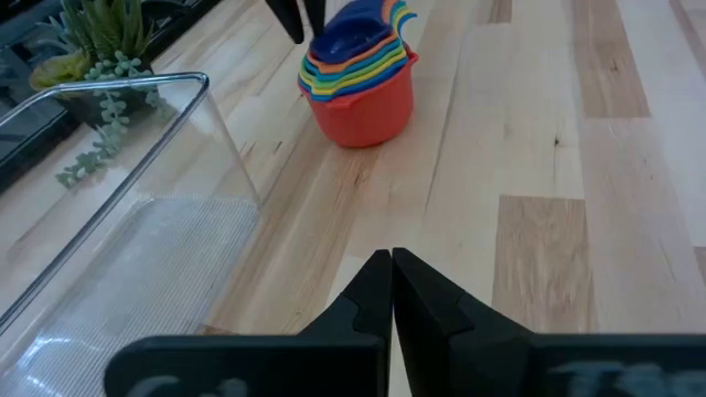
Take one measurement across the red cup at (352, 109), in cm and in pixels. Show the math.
Actual size ≈ 7.2 cm
Endpoints: (317, 122), (411, 90)
Apparent size = √((411 − 317)² + (122 − 90)²) = 99 px
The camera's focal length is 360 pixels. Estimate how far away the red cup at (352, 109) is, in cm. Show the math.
Depth = focal length × actual size / apparent size = 360 × 7.2 / 99 = 26.2 cm
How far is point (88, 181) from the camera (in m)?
0.34
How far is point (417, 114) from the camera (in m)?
0.29
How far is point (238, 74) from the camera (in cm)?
41.6
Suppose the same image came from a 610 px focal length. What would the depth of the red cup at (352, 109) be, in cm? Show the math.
Depth = focal length × actual size / apparent size = 610 × 7.2 / 99 = 44.4 cm
